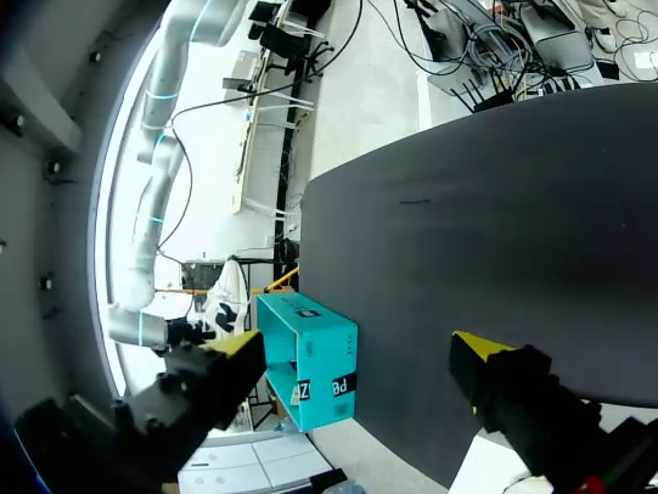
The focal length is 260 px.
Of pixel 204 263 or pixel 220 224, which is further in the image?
pixel 220 224

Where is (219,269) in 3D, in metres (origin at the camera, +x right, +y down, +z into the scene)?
(-1.277, 0.258, 2.784)

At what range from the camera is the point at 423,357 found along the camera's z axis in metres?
0.407

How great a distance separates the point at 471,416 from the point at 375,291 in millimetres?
328

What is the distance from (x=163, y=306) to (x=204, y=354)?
3268mm

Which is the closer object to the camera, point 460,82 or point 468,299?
point 468,299

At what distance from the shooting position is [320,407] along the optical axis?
54.2cm

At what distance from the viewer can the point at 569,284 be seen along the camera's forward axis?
0.200m

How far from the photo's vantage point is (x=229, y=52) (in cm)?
290.4

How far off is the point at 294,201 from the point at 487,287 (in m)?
3.028

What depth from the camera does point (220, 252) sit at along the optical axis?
309.2 cm

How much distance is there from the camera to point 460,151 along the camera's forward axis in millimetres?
354

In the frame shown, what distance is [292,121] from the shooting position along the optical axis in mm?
3517

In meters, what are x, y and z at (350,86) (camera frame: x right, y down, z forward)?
(0.179, -1.560, 2.146)

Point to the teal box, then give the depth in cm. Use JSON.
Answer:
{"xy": [313, 354], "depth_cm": 53.1}

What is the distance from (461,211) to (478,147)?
0.345ft

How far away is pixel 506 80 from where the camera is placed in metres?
0.722

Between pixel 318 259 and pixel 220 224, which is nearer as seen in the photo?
pixel 318 259
